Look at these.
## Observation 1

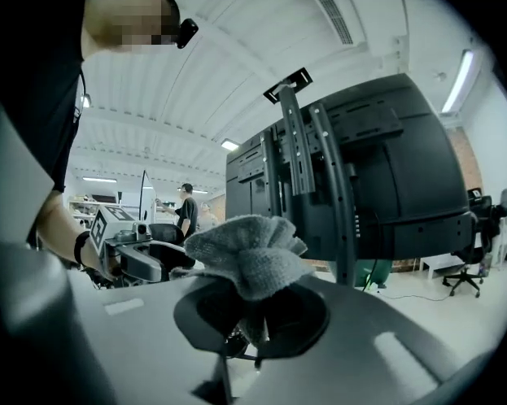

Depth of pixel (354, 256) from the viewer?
22.5 centimetres
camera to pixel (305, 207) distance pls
41.5 centimetres
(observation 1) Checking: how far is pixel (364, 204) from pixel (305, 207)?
19.0 centimetres
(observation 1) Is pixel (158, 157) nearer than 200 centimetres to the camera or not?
No
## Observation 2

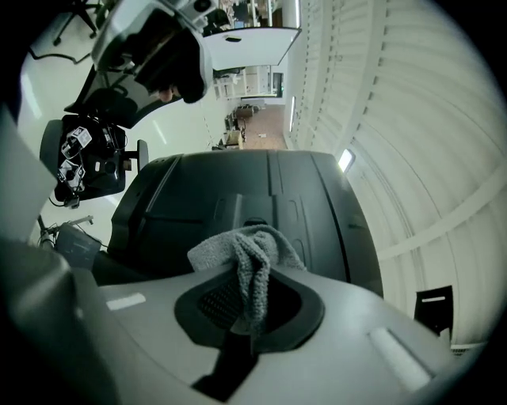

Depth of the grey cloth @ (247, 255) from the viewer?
9.4 centimetres
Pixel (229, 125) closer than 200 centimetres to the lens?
No
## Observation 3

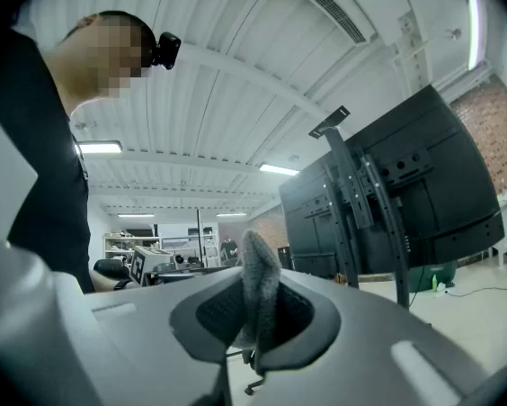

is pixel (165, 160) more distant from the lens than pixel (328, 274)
Yes
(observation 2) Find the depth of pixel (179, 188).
28.8 centimetres
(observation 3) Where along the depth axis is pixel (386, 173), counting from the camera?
43.6 centimetres
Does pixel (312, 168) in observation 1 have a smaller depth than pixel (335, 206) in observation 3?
Yes
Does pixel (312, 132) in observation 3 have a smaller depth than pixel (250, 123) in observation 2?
Yes
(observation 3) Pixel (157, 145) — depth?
187.1 centimetres
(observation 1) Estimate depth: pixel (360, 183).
30.4 centimetres
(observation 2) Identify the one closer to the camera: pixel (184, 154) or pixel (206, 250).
Pixel (206, 250)
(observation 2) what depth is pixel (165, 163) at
34.7 centimetres
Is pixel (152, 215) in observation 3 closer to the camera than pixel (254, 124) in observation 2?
Yes
